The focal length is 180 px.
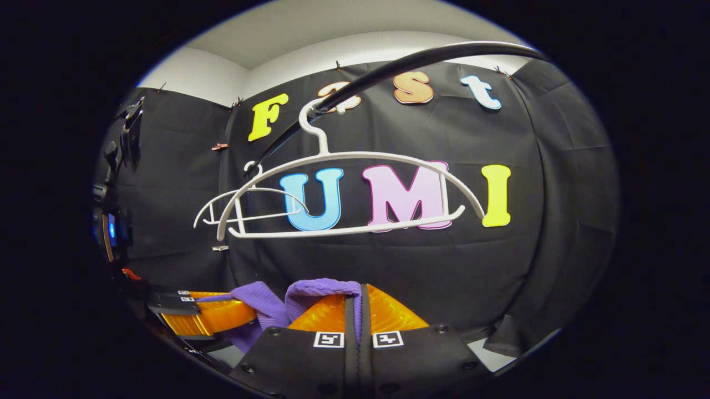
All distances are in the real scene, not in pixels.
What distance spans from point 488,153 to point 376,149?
1.650ft

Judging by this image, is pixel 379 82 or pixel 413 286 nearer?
pixel 379 82

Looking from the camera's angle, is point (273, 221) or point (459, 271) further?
point (273, 221)

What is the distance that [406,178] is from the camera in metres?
0.67

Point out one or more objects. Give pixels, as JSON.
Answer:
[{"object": "dark rail", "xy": [399, 66]}]

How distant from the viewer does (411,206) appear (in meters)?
0.67

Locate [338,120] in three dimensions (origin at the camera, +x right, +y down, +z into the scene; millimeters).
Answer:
(-83, -425, 716)

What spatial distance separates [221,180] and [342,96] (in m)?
1.05

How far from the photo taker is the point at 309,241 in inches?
30.66

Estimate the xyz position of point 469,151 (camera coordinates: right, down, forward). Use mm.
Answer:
(473, -249, 608)

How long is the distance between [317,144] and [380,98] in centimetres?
37.9

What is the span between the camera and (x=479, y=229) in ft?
2.02

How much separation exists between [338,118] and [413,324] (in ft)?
2.72

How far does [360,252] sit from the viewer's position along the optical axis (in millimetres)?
728

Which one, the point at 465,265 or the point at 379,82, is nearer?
the point at 379,82

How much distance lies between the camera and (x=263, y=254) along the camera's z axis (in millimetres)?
849

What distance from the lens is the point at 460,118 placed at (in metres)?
0.60

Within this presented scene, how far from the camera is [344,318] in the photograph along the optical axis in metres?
0.08
